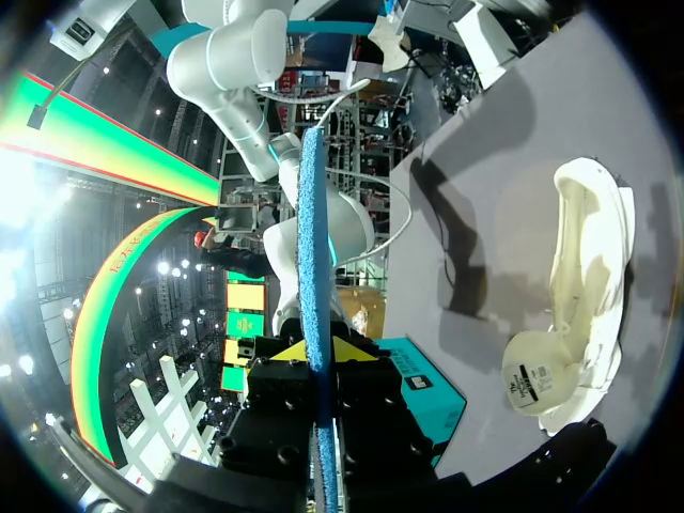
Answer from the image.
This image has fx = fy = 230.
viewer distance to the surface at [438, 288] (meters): 0.52
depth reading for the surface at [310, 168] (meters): 0.08
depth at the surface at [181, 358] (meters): 4.86
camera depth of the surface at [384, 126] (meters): 2.61
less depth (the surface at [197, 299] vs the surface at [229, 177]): surface at [229, 177]
